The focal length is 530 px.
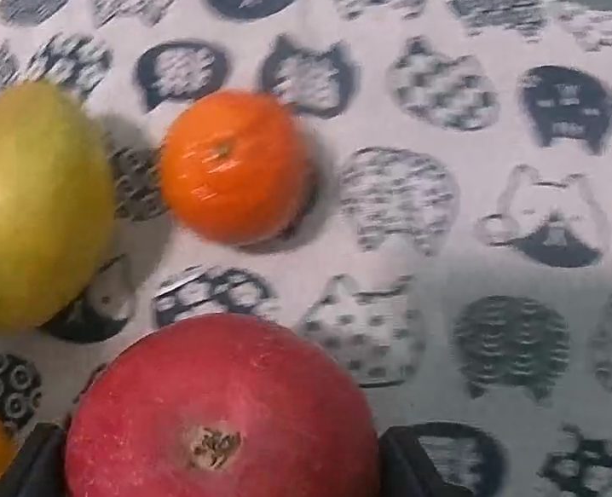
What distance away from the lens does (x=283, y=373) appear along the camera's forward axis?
9.5cm

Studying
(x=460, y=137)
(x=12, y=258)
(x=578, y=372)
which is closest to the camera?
(x=12, y=258)

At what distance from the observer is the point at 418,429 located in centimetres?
15.4

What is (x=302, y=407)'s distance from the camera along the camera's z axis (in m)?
0.091

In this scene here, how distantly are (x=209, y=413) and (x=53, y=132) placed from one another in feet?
0.322

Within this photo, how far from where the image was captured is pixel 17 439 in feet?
0.502

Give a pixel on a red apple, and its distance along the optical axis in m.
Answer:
(223, 468), 0.082 m

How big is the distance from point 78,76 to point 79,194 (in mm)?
84

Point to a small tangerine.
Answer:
(234,167)

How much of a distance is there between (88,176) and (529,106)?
0.156 meters

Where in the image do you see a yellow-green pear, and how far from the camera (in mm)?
[16,206], 128 mm

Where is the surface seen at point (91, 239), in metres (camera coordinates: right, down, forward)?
(-0.064, -0.004, 0.148)

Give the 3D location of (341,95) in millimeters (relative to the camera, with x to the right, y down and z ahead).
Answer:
(14, -55, 185)

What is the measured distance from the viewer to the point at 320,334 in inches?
6.58

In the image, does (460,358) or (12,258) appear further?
(460,358)

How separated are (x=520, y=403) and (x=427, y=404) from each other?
0.032 meters

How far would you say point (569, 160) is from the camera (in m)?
0.178

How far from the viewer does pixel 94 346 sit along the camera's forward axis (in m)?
0.166

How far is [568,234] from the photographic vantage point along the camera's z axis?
17.3 cm

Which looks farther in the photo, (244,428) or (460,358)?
(460,358)
